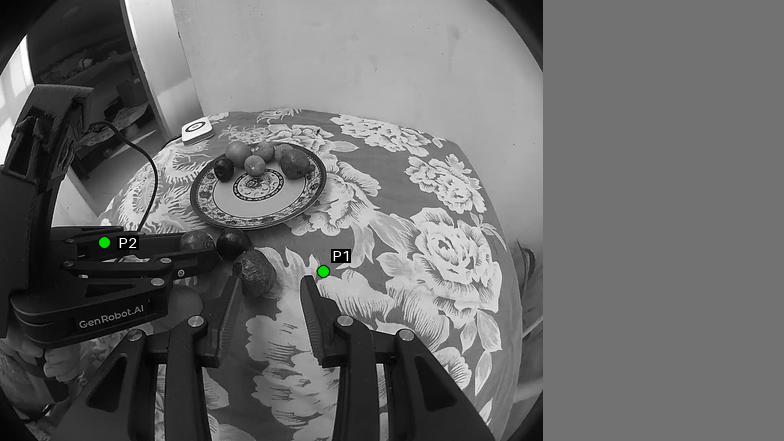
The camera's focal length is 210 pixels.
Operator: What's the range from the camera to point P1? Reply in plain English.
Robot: Approximately 0.155 m.
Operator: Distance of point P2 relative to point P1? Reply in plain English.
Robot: Around 0.170 m, point to point.
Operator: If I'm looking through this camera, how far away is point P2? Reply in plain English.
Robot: 0.120 m from the camera.
